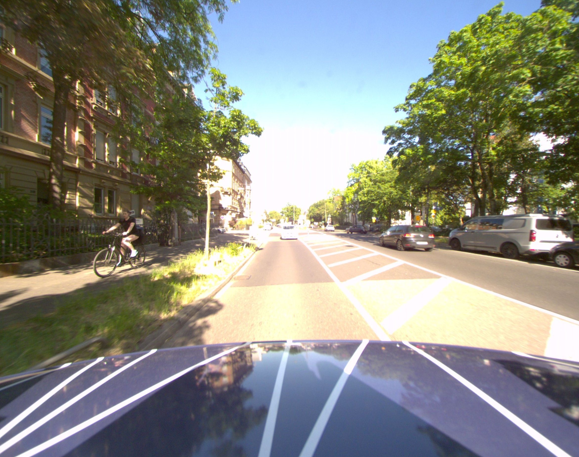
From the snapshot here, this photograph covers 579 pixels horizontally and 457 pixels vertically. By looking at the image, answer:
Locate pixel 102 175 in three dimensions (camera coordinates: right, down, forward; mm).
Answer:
(-12087, -3424, 14520)

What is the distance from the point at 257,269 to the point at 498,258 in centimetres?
1055

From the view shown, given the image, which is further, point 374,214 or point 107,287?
point 374,214

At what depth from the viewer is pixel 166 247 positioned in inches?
487

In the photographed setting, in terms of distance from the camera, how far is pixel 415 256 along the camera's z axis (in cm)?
1039

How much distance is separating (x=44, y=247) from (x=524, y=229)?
57.8 feet

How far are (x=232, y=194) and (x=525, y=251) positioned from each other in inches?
1779

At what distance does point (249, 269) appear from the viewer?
28.6 ft

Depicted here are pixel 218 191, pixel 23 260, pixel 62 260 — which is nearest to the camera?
pixel 23 260

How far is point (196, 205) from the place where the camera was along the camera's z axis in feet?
54.5

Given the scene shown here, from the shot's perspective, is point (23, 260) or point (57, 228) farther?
point (57, 228)

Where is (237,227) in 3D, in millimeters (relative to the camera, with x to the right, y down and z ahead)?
(-11398, -276, 49387)

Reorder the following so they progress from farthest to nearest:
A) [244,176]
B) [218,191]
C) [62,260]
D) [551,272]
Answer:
[244,176] → [218,191] → [551,272] → [62,260]

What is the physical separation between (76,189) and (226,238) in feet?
36.6

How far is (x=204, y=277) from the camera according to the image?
649cm

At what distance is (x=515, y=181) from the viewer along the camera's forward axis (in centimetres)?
2883

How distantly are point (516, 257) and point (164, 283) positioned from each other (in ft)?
45.1

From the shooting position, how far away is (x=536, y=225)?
9.28 metres

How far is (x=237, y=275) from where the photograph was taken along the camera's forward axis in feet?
25.8

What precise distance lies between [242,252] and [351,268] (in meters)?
5.56

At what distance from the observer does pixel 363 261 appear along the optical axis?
29.7 ft

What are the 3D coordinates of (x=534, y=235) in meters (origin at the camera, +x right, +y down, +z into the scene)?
(10.04, 0.28, 9.27)

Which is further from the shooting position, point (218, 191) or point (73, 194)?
point (218, 191)
